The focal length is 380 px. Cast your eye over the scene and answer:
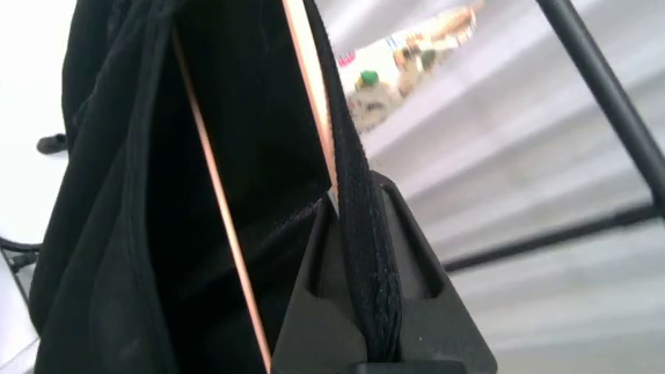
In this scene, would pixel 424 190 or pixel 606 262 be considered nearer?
pixel 606 262

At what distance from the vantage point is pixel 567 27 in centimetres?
40.5

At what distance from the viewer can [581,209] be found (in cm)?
96.4

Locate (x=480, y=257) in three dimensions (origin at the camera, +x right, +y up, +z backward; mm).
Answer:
(222, -106, -569)

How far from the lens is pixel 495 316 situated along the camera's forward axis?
1.239 metres

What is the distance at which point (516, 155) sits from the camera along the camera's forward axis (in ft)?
3.387

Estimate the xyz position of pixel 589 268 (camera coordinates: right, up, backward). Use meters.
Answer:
(0.686, -0.217, -1.009)

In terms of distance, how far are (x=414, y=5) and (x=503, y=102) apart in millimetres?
379

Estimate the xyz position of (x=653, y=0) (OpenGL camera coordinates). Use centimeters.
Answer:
(63.3, 36.8, -75.2)

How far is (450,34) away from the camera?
50.9 centimetres

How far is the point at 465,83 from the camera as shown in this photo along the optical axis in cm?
106.5

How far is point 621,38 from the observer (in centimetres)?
79.9

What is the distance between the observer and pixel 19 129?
40.22 inches

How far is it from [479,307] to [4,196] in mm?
1428

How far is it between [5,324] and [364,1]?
3.949 ft

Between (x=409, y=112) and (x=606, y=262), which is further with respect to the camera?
(x=409, y=112)

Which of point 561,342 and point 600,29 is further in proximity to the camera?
point 561,342

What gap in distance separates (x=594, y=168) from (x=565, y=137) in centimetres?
10.0

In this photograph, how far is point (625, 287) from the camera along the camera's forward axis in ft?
3.193

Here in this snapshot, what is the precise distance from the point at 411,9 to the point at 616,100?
2.693 ft

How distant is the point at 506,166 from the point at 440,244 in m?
0.355
